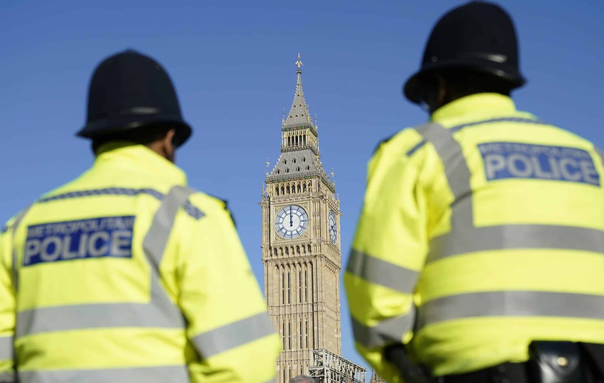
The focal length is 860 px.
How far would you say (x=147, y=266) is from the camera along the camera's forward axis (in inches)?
119

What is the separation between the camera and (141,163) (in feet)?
11.0

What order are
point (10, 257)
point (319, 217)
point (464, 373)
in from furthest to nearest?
point (319, 217) → point (10, 257) → point (464, 373)

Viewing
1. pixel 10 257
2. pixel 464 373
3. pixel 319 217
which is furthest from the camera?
pixel 319 217

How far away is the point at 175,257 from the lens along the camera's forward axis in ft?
9.92

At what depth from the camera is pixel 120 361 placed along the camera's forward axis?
292 cm

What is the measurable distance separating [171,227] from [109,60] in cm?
90

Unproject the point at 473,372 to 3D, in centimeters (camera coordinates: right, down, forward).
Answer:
(54, 57, 272)

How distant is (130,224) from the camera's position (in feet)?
10.0

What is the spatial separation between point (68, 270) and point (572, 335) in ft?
5.67

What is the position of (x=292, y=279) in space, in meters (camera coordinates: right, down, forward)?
(-0.78, 7.25, 70.99)

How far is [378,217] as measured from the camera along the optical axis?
9.75 ft

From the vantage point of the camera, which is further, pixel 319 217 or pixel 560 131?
pixel 319 217

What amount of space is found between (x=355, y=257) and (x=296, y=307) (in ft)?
224

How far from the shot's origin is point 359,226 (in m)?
3.08

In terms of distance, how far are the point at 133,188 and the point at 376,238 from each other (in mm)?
907

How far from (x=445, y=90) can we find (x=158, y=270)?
1.30 metres

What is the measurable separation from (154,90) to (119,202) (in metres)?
0.56

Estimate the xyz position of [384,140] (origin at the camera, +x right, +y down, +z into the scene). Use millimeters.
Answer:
(303, -187, 3163)

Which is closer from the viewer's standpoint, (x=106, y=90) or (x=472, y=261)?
(x=472, y=261)

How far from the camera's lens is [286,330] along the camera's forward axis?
70.5 metres

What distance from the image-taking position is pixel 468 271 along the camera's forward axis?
284 centimetres
